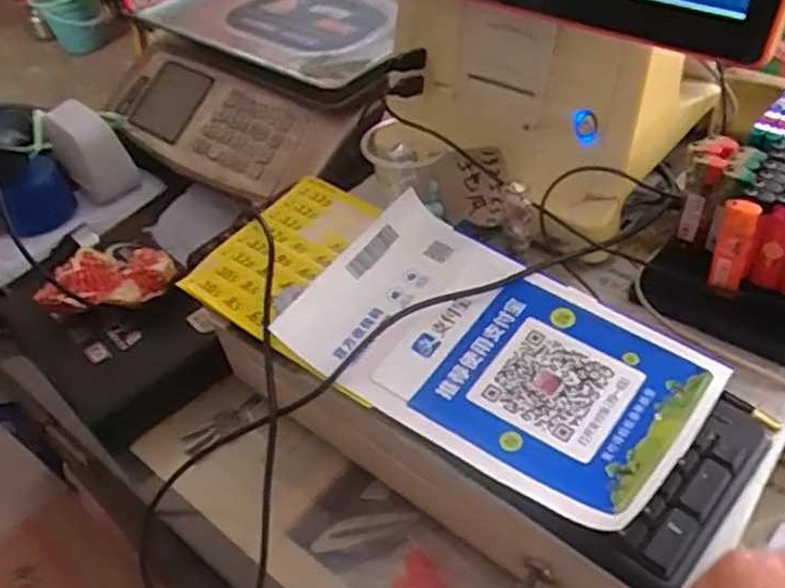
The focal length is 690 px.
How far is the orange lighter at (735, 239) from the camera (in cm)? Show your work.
Edges: (745, 199), (721, 290)
Actual size: about 6.2 cm
Apparent size = sqrt((745 - 721)^2 + (290 - 199)^2) = 94 px
Distance from the camera = focal length * actual size / apparent size = 690 * 6.2 / 94 = 45.5 cm
